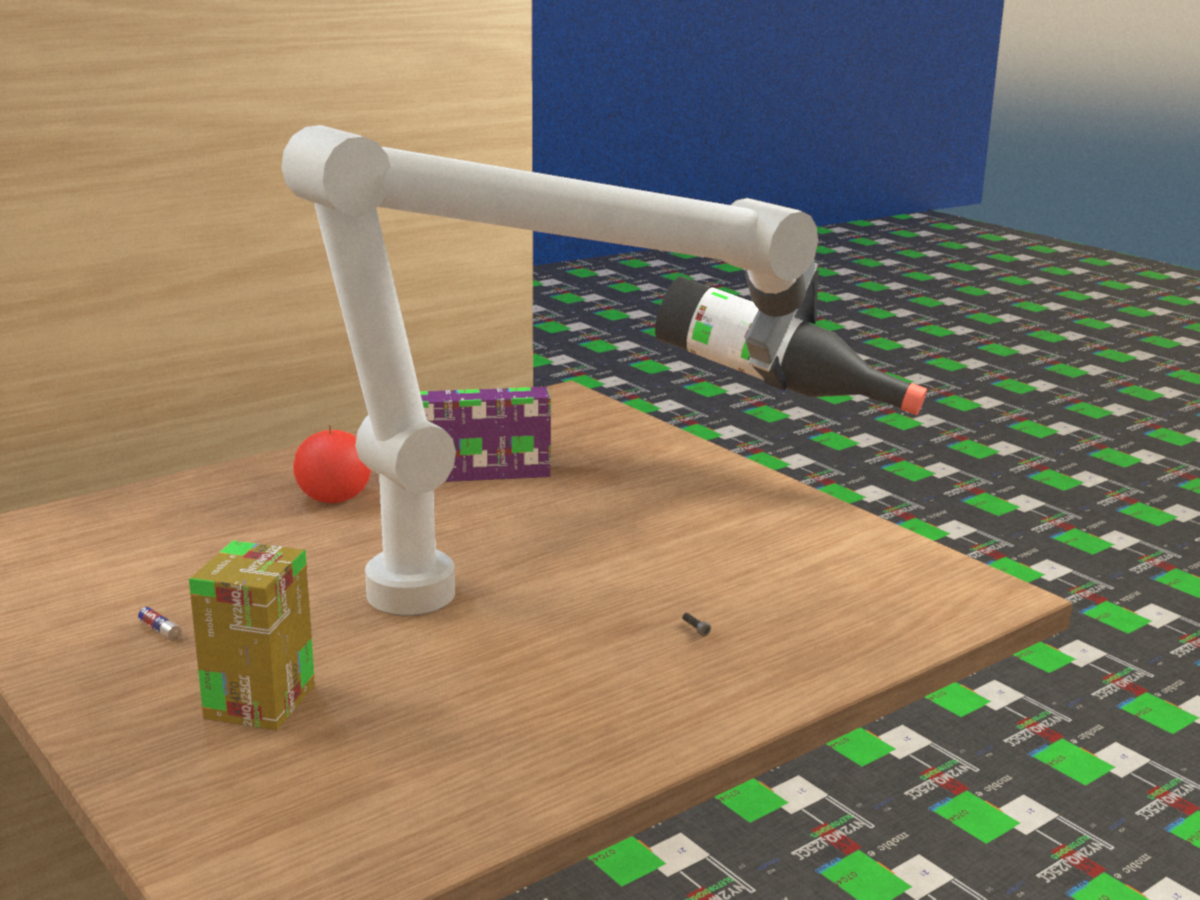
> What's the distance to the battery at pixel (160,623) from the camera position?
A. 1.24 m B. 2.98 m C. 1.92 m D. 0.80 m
A. 1.24 m
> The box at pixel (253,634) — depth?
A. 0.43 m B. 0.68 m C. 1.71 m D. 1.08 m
D. 1.08 m
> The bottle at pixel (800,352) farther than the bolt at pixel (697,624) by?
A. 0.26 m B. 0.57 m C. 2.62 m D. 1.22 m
A. 0.26 m
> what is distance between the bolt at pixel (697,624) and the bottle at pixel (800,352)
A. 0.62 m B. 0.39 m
B. 0.39 m
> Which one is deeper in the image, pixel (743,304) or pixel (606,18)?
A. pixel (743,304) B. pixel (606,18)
B. pixel (606,18)
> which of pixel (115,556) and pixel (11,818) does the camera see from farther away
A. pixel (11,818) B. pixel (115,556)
A. pixel (11,818)
